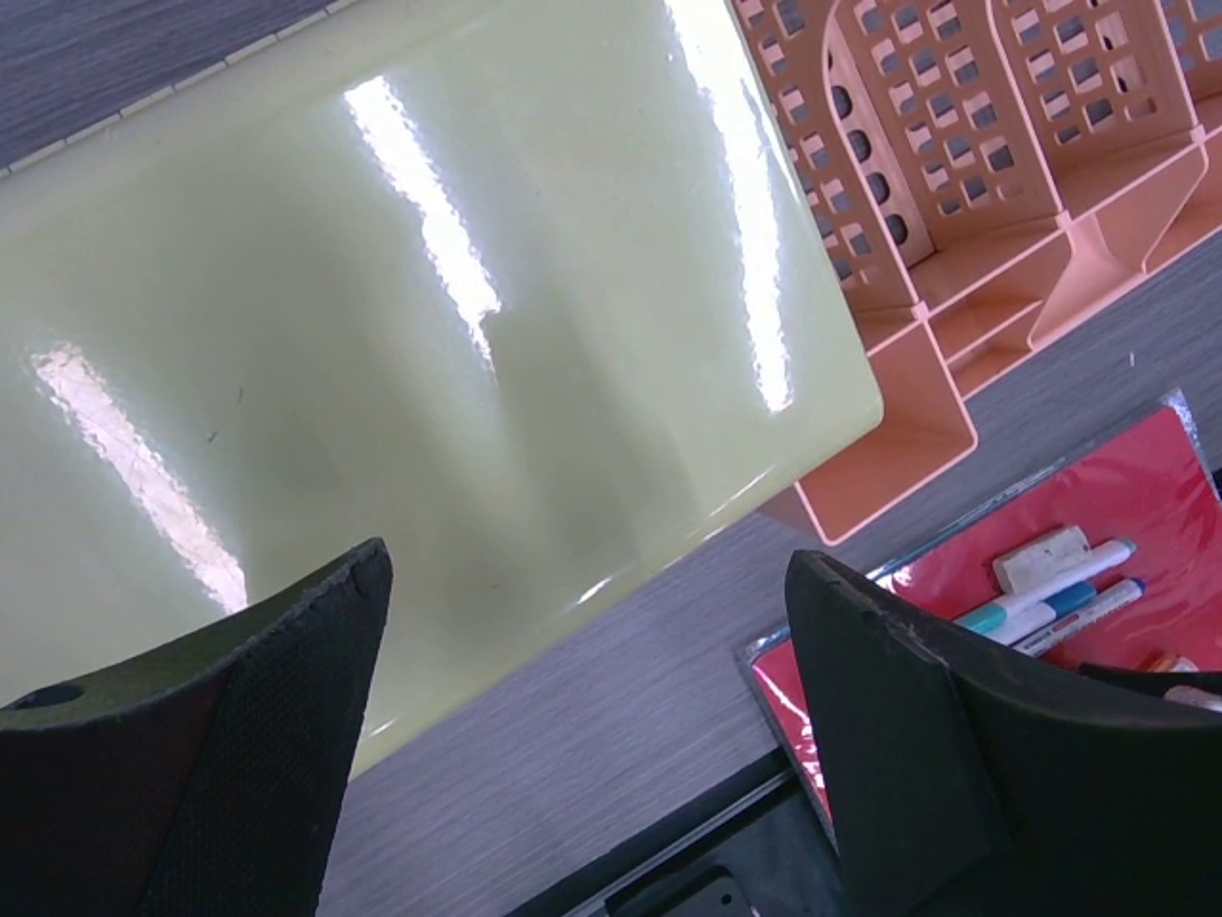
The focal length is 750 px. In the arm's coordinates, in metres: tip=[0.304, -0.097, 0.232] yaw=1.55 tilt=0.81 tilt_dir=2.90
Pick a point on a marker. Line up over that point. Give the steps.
Marker: at (1127, 591)
Going straight down, the gripper lands at: (567, 526)
Gap right in the picture ≈ 0.356 m
Gap up in the picture ≈ -0.081 m
Picture right, in the arm's axes = (cos(yaw), sin(yaw)) = (cos(1.55), sin(1.55)) = (0.021, 1.000)
Picture up, in the arm's axes = (-sin(yaw), cos(yaw)) = (-1.000, 0.021)
Move = gap right × picture right + gap up × picture up = 0.356 × (0.021, 1.000) + (-0.081) × (-1.000, 0.021) = (0.088, 0.354) m
Goal = tip + move = (0.304, -0.097) + (0.088, 0.354) = (0.392, 0.257) m
Length of the move = √(0.088² + 0.354²) = 0.365 m
Lined up before moving (within 0.02 m)? 0.365 ≥ 0.02, so no
